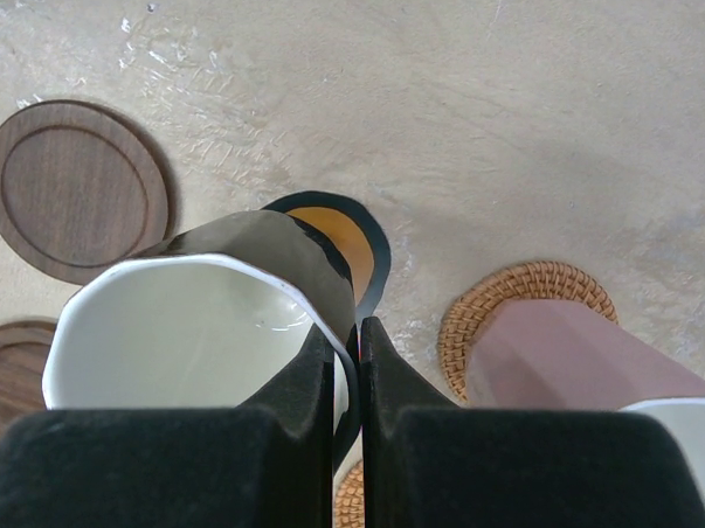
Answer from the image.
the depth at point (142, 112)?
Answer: approximately 8.5 in
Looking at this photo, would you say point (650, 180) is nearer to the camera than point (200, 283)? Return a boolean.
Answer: false
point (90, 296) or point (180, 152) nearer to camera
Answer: point (90, 296)
